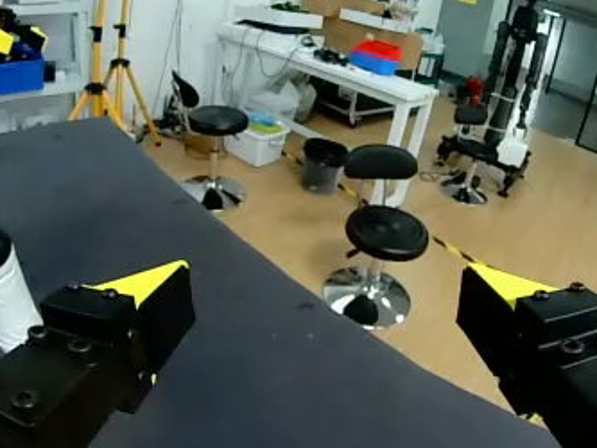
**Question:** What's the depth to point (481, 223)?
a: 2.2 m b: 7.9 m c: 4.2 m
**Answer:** a

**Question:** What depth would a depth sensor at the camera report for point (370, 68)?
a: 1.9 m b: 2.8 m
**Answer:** a

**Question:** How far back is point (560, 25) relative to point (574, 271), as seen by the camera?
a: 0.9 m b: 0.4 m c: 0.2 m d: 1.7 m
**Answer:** d

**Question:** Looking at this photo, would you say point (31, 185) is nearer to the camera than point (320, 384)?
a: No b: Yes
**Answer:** a

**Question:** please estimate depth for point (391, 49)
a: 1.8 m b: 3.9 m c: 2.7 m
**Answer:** a

